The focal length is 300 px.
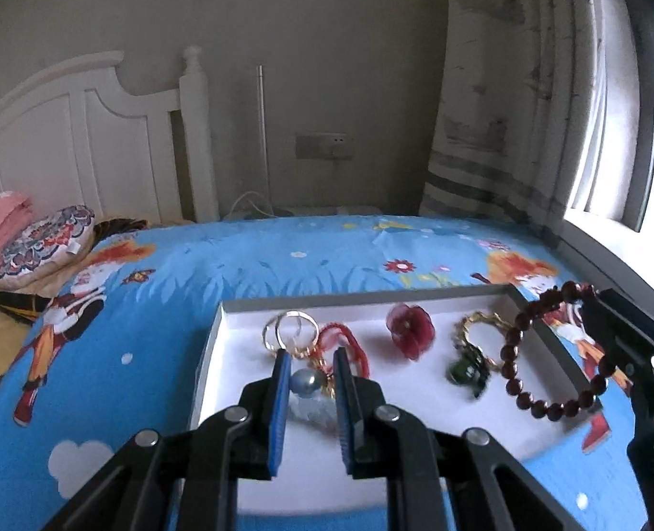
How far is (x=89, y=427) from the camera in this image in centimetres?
14.8

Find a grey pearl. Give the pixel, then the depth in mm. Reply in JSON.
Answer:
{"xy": [306, 383], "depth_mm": 117}

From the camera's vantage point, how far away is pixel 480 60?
50.8 centimetres

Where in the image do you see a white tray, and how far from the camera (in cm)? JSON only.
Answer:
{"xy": [313, 473], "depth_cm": 14.6}

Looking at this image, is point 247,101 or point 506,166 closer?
point 506,166

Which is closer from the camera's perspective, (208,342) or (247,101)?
(208,342)

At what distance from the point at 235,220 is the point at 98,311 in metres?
0.27

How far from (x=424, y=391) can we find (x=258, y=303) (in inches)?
6.02

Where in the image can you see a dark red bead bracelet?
[548,354]

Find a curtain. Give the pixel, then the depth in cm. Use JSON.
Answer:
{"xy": [515, 115], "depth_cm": 51.5}

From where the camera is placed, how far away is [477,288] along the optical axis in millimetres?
272

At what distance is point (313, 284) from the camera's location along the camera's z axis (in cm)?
32.5

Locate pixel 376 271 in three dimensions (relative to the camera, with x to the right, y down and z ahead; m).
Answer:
(0.059, 0.007, 0.350)

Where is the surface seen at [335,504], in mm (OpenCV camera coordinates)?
(7, 136, 128)

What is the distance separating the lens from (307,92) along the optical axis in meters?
0.77

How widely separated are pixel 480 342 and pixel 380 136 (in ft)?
2.57

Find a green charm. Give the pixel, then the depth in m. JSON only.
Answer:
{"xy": [474, 354], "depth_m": 0.213}

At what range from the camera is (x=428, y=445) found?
64 millimetres

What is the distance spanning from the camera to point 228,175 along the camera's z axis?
0.86 m

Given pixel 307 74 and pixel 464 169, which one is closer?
pixel 464 169

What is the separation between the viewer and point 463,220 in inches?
20.40

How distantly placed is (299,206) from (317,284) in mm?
658

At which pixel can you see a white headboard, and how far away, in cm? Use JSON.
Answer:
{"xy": [88, 139], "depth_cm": 68.3}
